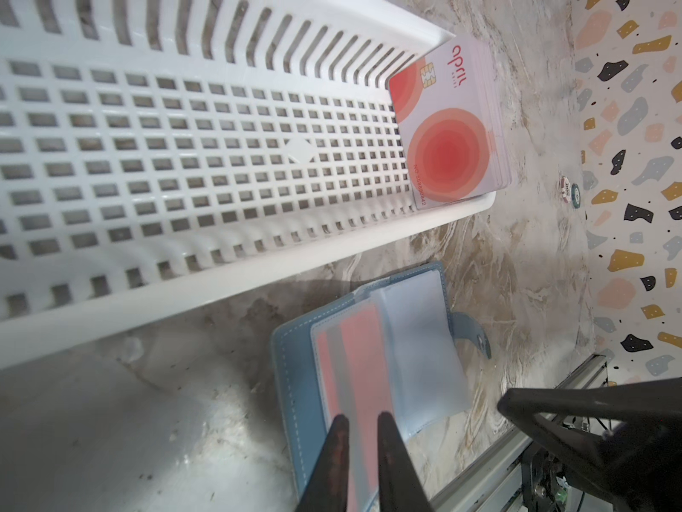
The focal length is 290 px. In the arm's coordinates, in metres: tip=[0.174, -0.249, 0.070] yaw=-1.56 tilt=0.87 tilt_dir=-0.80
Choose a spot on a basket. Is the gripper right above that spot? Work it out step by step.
Basket: at (180, 289)
Spot straight below the gripper: (308, 407)
Error right in the image: about -0.050 m
Error up in the image: about 0.045 m
Image right, in the arm's axes = (cos(yaw), sin(yaw)) = (cos(-1.56), sin(-1.56)) = (0.011, -1.000)
Image up, in the arm's axes = (-sin(yaw), cos(yaw)) = (1.000, 0.011)
Move = error right * image right + error up * image up = -0.050 * (0.011, -1.000) + 0.045 * (1.000, 0.011) = (0.044, 0.050) m
Goal = tip + move = (0.174, -0.249) + (0.044, 0.050) = (0.218, -0.199) m
Distance to move = sqrt(0.044^2 + 0.050^2) = 0.067 m
Lined up (within 0.02 m)? 0.067 >= 0.02, so no
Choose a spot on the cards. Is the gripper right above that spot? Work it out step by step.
Cards: at (446, 133)
Spot straight below the gripper: (308, 407)
Error right in the image: about 0.093 m
Error up in the image: about 0.140 m
Image right, in the arm's axes = (cos(yaw), sin(yaw)) = (cos(-1.56), sin(-1.56)) = (0.011, -1.000)
Image up, in the arm's axes = (-sin(yaw), cos(yaw)) = (1.000, 0.011)
Move = error right * image right + error up * image up = 0.093 * (0.011, -1.000) + 0.140 * (1.000, 0.011) = (0.141, -0.091) m
Goal = tip + move = (0.174, -0.249) + (0.141, -0.091) = (0.315, -0.340) m
Distance to move = sqrt(0.141^2 + (-0.091)^2) = 0.168 m
Lined up (within 0.02 m)? 0.168 >= 0.02, so no
